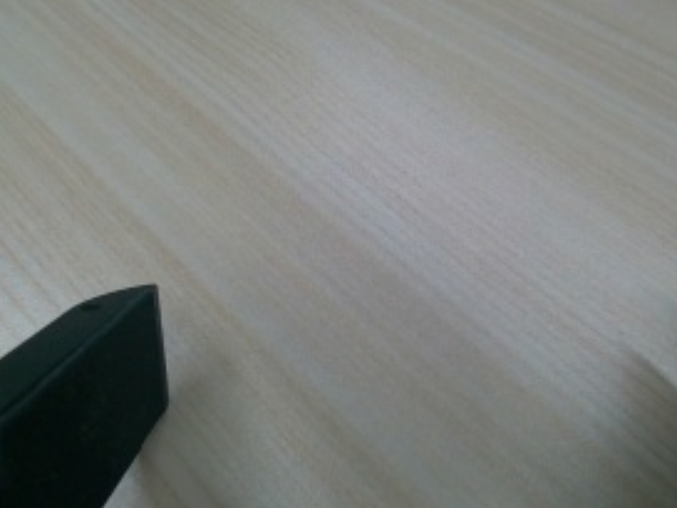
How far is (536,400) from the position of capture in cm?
9.2

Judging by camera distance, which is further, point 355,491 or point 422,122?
point 422,122

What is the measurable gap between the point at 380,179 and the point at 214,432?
0.06 metres

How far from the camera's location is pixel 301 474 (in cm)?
8.9

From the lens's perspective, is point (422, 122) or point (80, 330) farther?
point (422, 122)

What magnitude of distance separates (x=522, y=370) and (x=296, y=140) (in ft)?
0.23

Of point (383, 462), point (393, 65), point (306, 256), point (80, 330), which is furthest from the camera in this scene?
point (393, 65)

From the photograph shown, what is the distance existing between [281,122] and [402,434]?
0.07 metres

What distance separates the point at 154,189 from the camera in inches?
4.70

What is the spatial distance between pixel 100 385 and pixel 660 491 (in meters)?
0.09

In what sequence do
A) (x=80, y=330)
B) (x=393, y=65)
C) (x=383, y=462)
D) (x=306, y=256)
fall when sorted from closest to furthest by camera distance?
(x=80, y=330)
(x=383, y=462)
(x=306, y=256)
(x=393, y=65)

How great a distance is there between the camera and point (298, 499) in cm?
8.7

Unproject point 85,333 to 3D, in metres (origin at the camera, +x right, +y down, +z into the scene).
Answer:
(-0.031, 0.010, 0.068)

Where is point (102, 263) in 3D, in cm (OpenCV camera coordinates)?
(-4.7, 0.2, 11.1)

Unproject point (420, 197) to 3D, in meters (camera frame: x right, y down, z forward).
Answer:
(0.018, -0.012, 0.114)

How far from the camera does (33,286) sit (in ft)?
0.36

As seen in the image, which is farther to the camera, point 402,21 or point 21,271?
point 402,21

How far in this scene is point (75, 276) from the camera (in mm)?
110

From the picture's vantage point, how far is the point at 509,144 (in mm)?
120

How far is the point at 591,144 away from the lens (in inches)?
4.65

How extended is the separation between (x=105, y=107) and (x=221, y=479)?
91 millimetres

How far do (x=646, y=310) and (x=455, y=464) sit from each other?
4.7 centimetres

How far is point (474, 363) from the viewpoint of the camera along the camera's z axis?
0.10 metres
